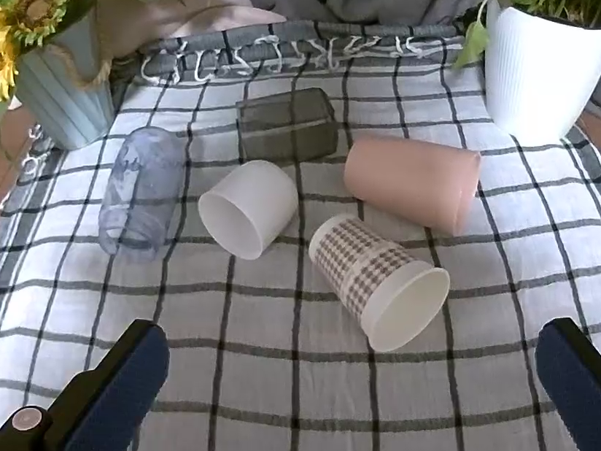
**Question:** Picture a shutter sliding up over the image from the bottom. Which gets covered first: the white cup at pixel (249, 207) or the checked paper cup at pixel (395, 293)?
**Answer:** the checked paper cup

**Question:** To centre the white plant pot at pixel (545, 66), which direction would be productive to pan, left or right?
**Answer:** right

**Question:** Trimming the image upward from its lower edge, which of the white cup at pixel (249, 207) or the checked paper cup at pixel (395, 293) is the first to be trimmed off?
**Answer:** the checked paper cup

